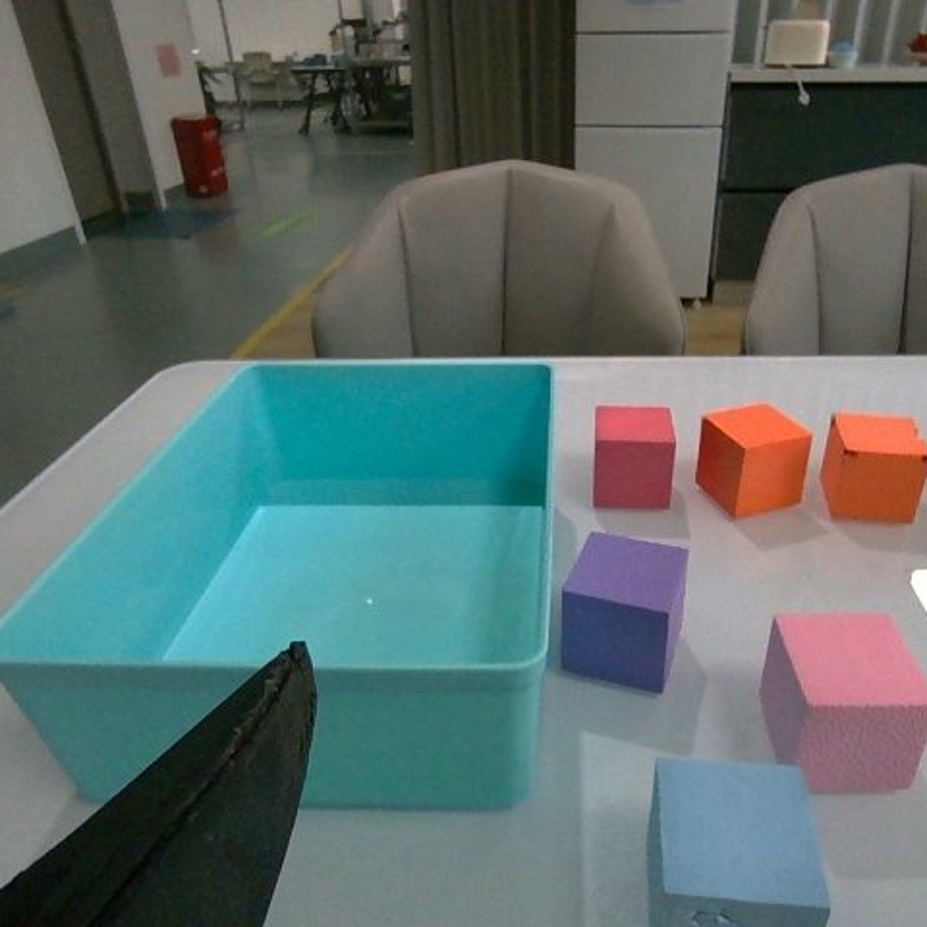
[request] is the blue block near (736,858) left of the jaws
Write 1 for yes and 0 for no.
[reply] 0
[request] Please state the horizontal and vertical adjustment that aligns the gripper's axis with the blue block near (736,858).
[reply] right: 64 mm, down: 189 mm
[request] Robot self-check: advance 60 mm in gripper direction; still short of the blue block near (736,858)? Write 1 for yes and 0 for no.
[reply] 1
